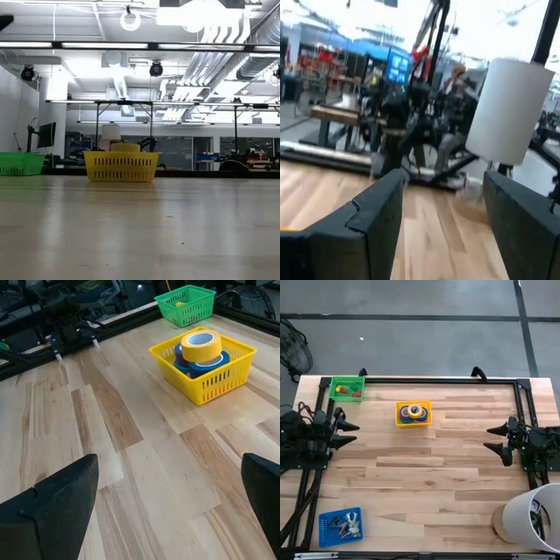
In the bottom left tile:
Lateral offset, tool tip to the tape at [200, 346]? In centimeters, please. 6.3 centimeters to the right
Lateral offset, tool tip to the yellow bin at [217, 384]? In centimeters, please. 8.7 centimeters to the right
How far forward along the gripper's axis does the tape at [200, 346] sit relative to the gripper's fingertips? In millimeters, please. 280 millimeters
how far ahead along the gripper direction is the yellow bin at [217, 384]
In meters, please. 0.262 meters
